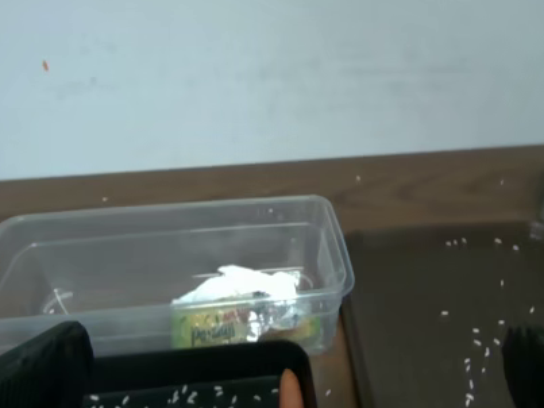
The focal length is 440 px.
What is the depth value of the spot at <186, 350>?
0.379 metres
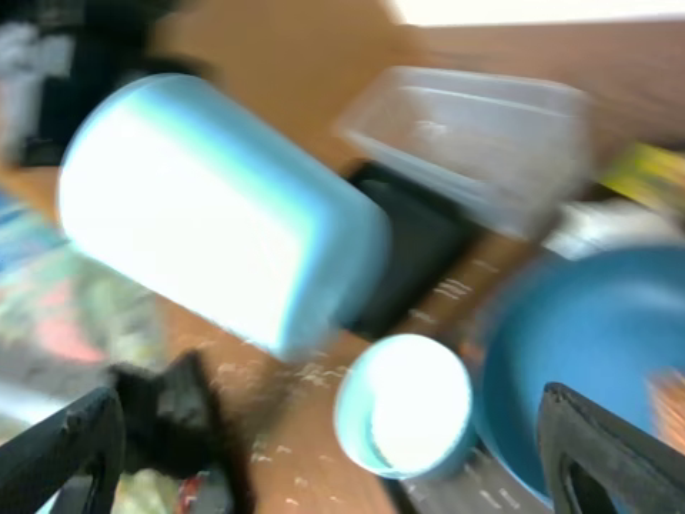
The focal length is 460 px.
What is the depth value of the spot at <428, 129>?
0.708 metres
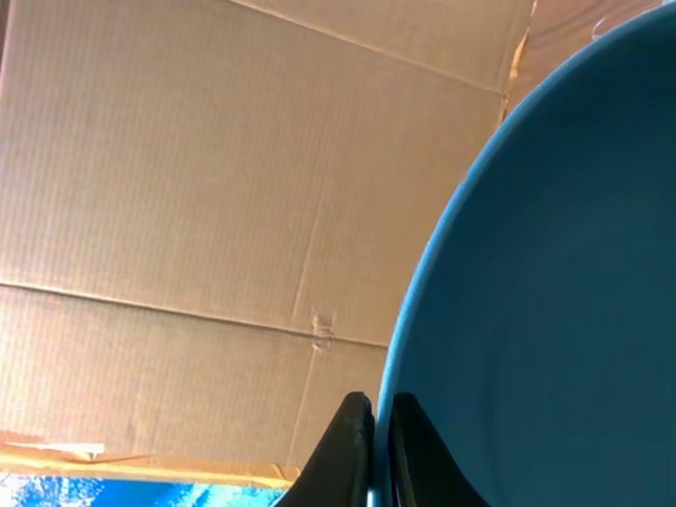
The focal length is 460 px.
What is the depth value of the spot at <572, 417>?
0.142 metres
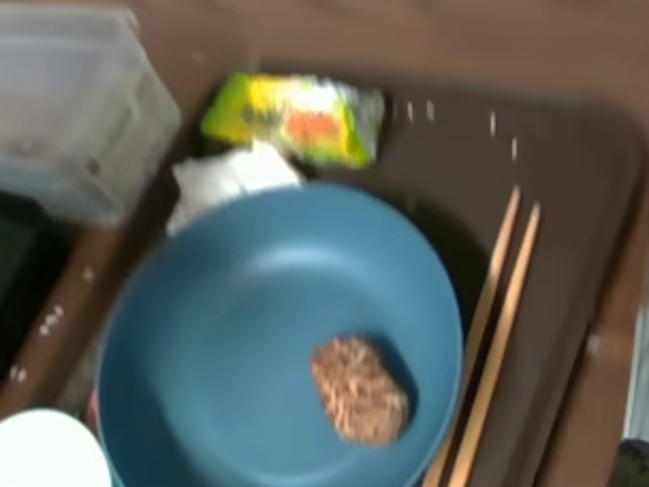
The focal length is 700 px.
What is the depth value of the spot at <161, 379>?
0.409 metres
